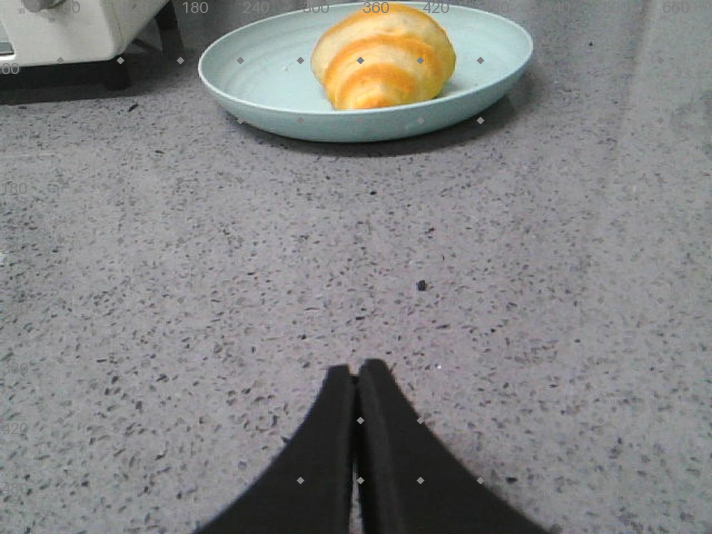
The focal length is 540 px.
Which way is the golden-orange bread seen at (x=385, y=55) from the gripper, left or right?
Right.

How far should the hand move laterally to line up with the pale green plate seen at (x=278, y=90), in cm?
Left by 5.0 cm.

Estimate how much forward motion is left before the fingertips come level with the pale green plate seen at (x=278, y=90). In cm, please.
~26.9 cm.

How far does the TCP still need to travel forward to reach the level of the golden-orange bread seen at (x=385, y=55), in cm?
~20.9 cm.

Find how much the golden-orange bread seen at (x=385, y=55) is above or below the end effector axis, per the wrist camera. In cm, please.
Up by 6.9 cm.

